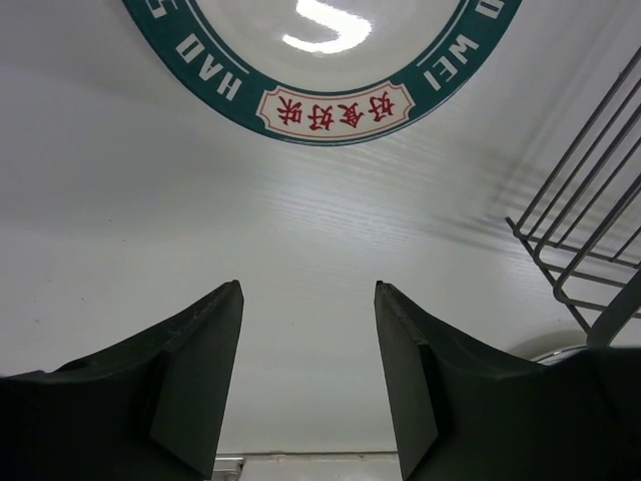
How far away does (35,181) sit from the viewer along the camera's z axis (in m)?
0.19

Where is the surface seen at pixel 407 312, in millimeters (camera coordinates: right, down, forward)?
(22, 19, 107)

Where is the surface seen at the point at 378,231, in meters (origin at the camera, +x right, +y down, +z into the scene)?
(0.035, -0.006, 0.257)

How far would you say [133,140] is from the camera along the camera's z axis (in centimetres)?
19.4

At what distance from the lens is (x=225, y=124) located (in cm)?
19.9

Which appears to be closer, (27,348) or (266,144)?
(266,144)

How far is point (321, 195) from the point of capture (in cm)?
23.3

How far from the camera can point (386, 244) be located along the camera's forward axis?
0.865 feet

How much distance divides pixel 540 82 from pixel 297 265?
0.18 m

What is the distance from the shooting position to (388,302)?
0.12m

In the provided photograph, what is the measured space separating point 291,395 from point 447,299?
152 millimetres

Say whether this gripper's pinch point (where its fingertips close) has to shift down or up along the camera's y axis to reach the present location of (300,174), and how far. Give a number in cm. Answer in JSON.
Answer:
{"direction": "up", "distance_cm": 5.6}

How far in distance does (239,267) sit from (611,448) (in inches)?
9.05

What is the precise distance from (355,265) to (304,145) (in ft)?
0.30

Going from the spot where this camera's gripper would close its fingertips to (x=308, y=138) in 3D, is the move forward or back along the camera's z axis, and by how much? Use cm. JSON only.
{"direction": "forward", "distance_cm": 4.6}

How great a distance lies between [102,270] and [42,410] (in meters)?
0.21

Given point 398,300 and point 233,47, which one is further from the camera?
point 233,47

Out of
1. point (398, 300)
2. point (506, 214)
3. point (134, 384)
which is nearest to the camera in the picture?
point (134, 384)

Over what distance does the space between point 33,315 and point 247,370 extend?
14.6cm

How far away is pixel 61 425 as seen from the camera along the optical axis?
52 millimetres

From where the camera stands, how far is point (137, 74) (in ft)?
0.58

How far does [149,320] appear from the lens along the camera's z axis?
0.842ft

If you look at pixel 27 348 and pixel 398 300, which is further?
pixel 27 348

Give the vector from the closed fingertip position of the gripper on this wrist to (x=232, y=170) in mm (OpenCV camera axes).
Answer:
(-43, -57, 64)

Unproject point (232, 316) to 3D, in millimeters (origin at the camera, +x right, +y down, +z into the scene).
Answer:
(-31, 26, 134)

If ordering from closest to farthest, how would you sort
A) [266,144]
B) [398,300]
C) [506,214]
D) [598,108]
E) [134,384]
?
[134,384] → [398,300] → [266,144] → [598,108] → [506,214]

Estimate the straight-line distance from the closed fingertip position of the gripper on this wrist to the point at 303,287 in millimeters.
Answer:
121
